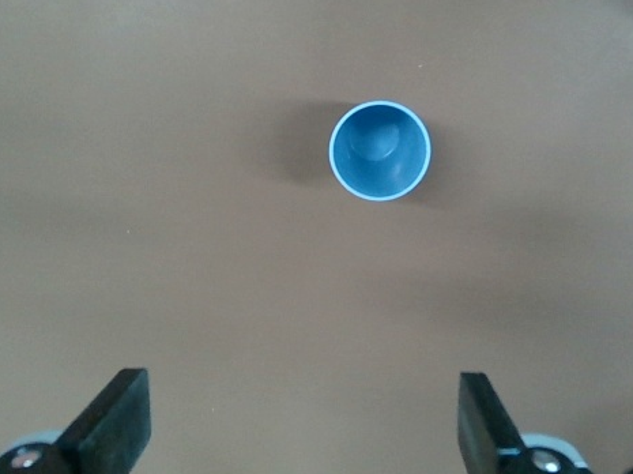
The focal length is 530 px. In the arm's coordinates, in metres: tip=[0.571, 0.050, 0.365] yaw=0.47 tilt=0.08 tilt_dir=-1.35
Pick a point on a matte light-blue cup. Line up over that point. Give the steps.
Matte light-blue cup: pixel (381, 142)
Where the gripper would land: (336, 180)
Error right in the picture ≈ 0.045 m
Error up in the picture ≈ 0.038 m
Picture right, in the arm's axes = (cos(yaw), sin(yaw)) = (cos(0.47), sin(0.47)) = (0.892, 0.453)
Picture up, in the arm's axes = (-sin(yaw), cos(yaw)) = (-0.453, 0.892)
Move = error right × picture right + error up × picture up = 0.045 × (0.892, 0.453) + 0.038 × (-0.453, 0.892) = (0.023, 0.054) m
New position = tip + move = (0.571, 0.050) + (0.023, 0.054) = (0.594, 0.104) m
Length of the move = √(0.023² + 0.054²) = 0.059 m
Lined up to begin with (within 0.02 m)? 0.059 ≥ 0.02, so no
